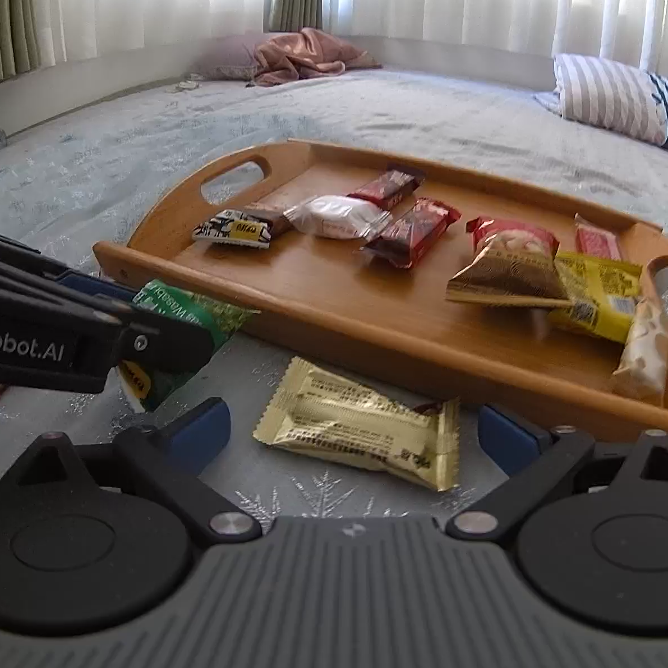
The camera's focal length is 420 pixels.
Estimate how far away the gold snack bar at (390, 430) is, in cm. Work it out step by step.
True size: about 7.6 cm
Opposite edges: (271, 398), (458, 449)
Size in the image = sqrt((458 - 271)^2 + (449 - 398)^2) = 194 px
Distance = focal length * true size / size in the image = 420 * 7.6 / 194 = 16.5 cm
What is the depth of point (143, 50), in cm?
100.4
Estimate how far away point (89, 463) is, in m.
0.072
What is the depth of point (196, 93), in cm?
92.0
